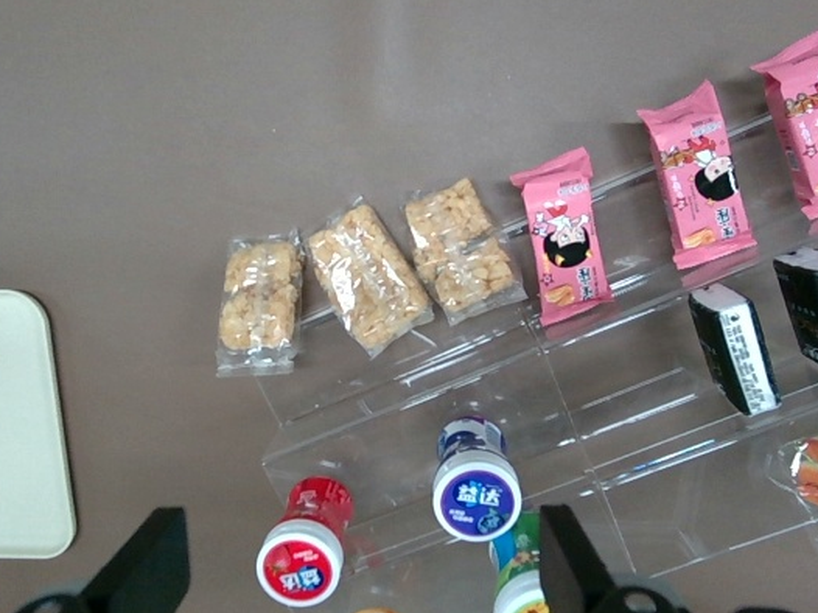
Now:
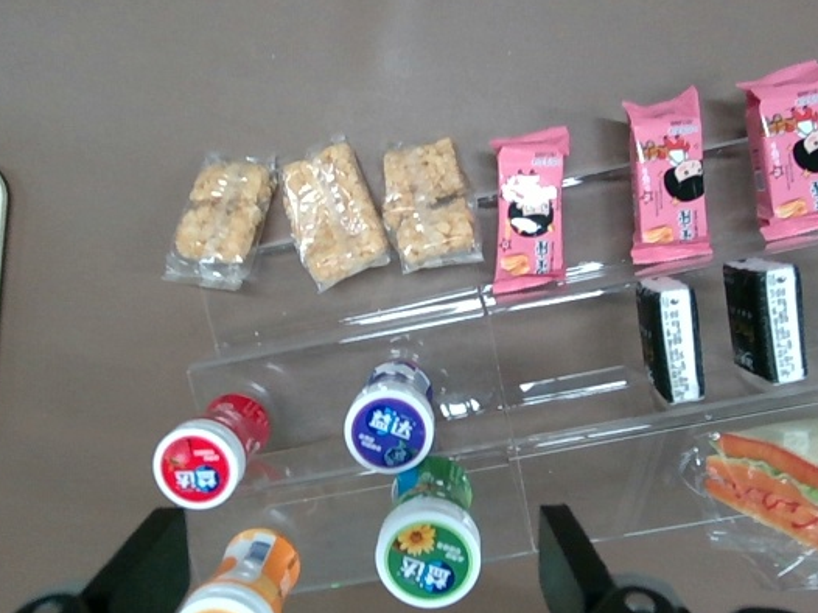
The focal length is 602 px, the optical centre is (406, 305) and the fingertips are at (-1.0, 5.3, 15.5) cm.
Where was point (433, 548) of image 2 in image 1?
out of view
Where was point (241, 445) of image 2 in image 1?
[335, 537]
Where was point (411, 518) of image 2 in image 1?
[524, 598]
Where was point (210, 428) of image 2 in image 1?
[303, 529]
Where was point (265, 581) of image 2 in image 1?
out of view
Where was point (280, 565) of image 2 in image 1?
out of view
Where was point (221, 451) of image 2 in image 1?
[319, 550]
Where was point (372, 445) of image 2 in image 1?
[464, 518]
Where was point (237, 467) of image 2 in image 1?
[336, 560]
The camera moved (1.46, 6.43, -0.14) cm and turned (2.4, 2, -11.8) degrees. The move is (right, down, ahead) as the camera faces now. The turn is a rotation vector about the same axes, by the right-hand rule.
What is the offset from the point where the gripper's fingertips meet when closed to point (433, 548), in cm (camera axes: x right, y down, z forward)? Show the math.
Same point in image 1: out of view, so can't triangulate
Estimated depth: about 30.5 cm
Right of the camera = (x - centre x) * depth / focal length = (433 - 406) * 30.5 / 602 = 1.4 cm
Down from the camera = (y - centre y) * depth / focal length = (548 - 305) * 30.5 / 602 = 12.3 cm
From the fingertips = (right, down, depth) - fingertips = (1.4, 12.3, 30.5) - (-1.0, 5.3, 15.5) = (2.4, 7.0, 15.0) cm
Between the fingers? no
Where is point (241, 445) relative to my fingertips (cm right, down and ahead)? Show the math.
Same point in image 1: (335, 537)
Lens distortion: small
Corrected for the turn = (335, 537) rotated by (-2.4, -2, 11.8) degrees = (263, 546)
Disparity in y = 546 - 445 = 101 px
Pixels from centre = 546 - 305 = 241 px
Depth = (focal length * move down - pixels from centre * move ahead) / disparity = (602 * 6.43 - 241 * (-0.14)) / 101 = (3870.86 - (-33.74)) / 101 = 3904.6 / 101 = 38.7 cm
Right of the camera = (x - centre x) * depth / focal length = (241 - 406) * 38.7 / 602 = -10.6 cm
Down from the camera = (y - centre y) * depth / focal length = (445 - 305) * 38.7 / 602 = 9.0 cm
From the fingertips = (right, down, depth) - fingertips = (-10.6, 9.0, 38.7) - (-1.0, 5.3, 15.5) = (-9.6, 3.7, 23.2) cm
Between the fingers? no
